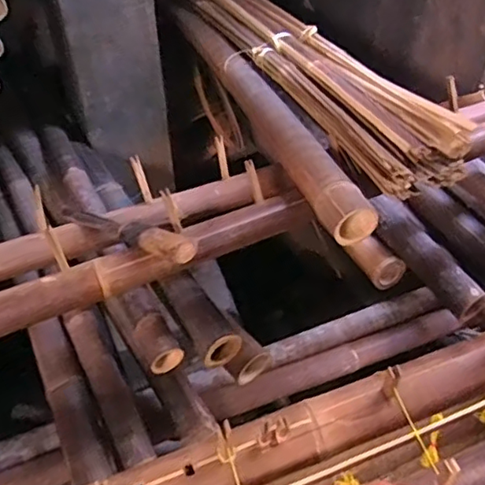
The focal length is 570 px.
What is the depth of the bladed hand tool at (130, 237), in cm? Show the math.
Opposite edges: (62, 208), (196, 255)
Physical size across the line of sight ≈ 22.0 cm
Size in the image = √((196 − 62)² + (255 − 208)²) = 142 px
Depth = focal length × physical size ÷ size in the image = 570 × 22.0 ÷ 142 = 88.3 cm
